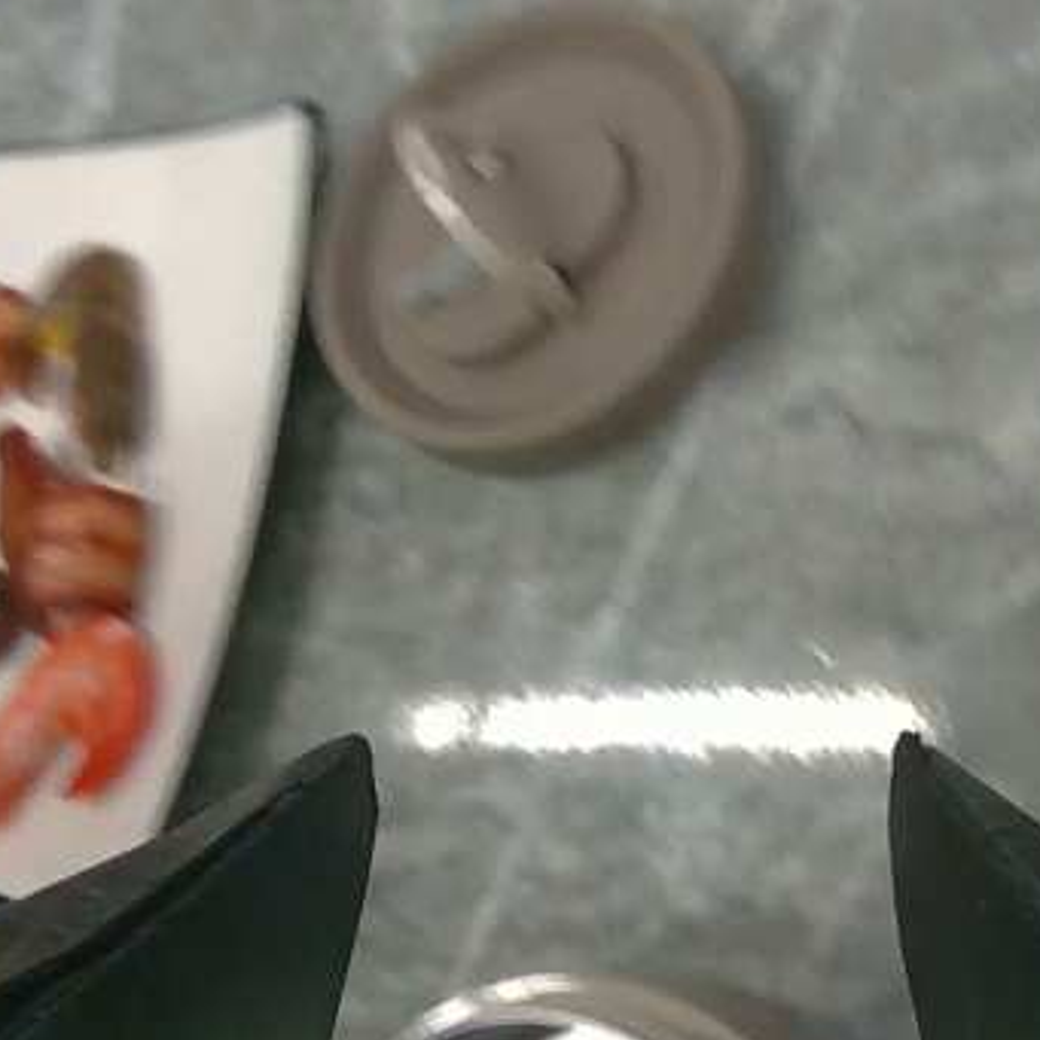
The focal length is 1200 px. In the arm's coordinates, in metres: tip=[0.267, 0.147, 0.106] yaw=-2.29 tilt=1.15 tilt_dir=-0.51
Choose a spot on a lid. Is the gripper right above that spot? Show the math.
Lid: at (538, 221)
Going straight down, the gripper lands at: (857, 819)
Error right in the image ≈ -0.066 m
Error up in the image ≈ 0.139 m
Image right, in the arm's axes = (cos(yaw), sin(yaw)) = (cos(-2.29), sin(-2.29)) = (-0.659, -0.752)
Image up, in the arm's axes = (-sin(yaw), cos(yaw)) = (0.752, -0.659)
Move = error right * image right + error up * image up = -0.066 * (-0.659, -0.752) + 0.139 * (0.752, -0.659) = (0.148, -0.042) m
Target = tip + move = (0.267, 0.147) + (0.148, -0.042) = (0.415, 0.105) m
Length of the move = sqrt(0.148^2 + (-0.042)^2) = 0.154 m
Lined up (within 0.02 m)? 0.154 >= 0.02, so no
